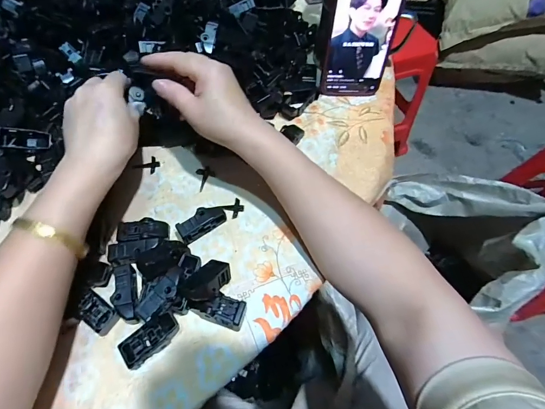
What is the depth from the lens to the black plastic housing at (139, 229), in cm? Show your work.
Opposite edges: (116, 231), (169, 228)
True size parallel to the image plane ≈ 5.3 cm
Size in pixels = √((169 - 116)² + (231 - 228)²) = 53 px
Focal length ≈ 330 px
Depth = focal length × true size / size in pixels = 330 × 5.3 / 53 = 33.0 cm
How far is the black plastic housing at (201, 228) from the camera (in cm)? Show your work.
Opposite edges: (179, 236), (223, 209)
True size parallel to the image plane ≈ 5.2 cm
Size in pixels = √((223 - 179)² + (236 - 209)²) = 52 px
Depth = focal length × true size / size in pixels = 330 × 5.2 / 52 = 33.0 cm
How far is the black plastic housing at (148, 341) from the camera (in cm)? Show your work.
Opposite edges: (123, 360), (175, 318)
True size parallel to the image plane ≈ 5.6 cm
Size in pixels = √((175 - 123)² + (360 - 318)²) = 67 px
Depth = focal length × true size / size in pixels = 330 × 5.6 / 67 = 27.6 cm
